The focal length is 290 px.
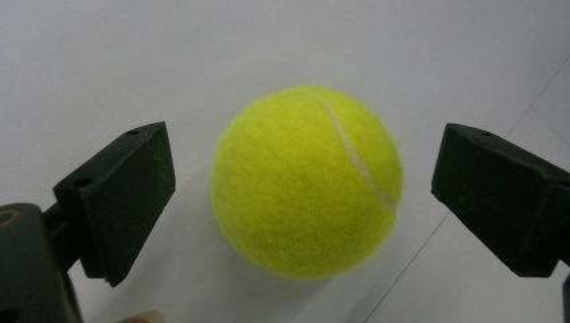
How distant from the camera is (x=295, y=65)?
0.153 metres

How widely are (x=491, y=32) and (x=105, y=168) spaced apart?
0.235 metres

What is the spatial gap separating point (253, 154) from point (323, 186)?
21mm

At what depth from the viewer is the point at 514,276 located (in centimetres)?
15.2

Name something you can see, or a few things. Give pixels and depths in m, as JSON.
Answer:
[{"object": "tennis ball", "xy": [307, 181], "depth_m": 0.074}]

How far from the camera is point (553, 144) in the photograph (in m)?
0.180

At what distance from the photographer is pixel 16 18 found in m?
0.130

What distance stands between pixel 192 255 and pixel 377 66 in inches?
5.38

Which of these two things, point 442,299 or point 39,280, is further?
point 442,299

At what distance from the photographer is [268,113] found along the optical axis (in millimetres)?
83

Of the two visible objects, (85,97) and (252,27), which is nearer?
(85,97)

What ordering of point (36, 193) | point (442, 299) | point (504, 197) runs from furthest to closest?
point (442, 299) > point (36, 193) > point (504, 197)

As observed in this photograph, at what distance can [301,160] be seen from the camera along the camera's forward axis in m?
0.075

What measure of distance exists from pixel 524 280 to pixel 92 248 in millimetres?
196

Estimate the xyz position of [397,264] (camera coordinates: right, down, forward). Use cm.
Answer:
(5.4, 4.9, 14.0)

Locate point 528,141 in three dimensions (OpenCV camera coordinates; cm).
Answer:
(14.9, -1.2, 17.6)

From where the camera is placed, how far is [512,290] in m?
0.150

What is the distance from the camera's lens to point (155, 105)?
0.435 feet
